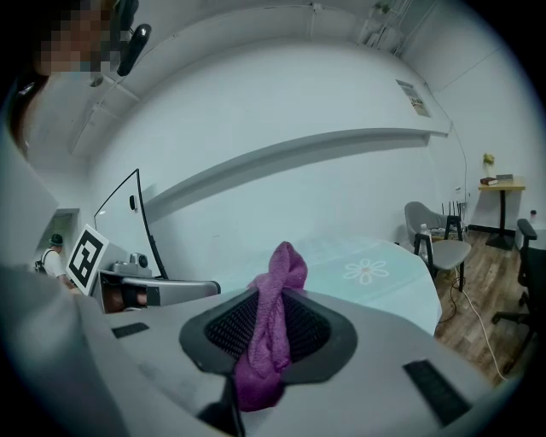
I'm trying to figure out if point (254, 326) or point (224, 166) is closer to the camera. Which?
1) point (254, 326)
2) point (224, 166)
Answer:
1
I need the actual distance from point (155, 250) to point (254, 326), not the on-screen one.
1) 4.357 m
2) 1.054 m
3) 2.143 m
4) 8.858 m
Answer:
2
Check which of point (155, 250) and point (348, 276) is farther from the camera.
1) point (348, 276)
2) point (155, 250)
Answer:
2
